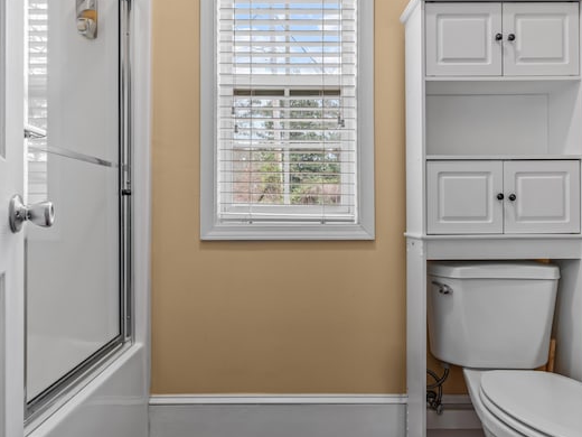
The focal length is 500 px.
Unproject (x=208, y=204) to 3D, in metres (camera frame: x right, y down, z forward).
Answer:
(-0.31, -0.05, 1.92)

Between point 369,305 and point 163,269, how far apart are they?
2.64 feet

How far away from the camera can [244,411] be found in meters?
1.94

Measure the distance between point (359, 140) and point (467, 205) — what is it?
480mm

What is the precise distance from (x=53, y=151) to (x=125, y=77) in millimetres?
624

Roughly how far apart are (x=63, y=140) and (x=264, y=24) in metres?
0.94

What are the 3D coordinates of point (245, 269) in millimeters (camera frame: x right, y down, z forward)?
(-174, 196, 1939)

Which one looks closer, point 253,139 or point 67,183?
point 67,183

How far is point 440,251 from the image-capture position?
170cm

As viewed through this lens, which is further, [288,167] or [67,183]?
[288,167]

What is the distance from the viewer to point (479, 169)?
5.54 ft

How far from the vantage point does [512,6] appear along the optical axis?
1676 mm

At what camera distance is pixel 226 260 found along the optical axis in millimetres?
1936

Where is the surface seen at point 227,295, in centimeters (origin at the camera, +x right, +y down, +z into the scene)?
(-24, 29, 194)

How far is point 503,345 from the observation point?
173 centimetres

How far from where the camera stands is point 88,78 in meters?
1.51

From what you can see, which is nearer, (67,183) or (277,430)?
(67,183)

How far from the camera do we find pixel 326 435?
6.39 feet

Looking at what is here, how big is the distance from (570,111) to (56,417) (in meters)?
1.82

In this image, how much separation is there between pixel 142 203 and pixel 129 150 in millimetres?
202

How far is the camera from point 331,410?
1949 mm
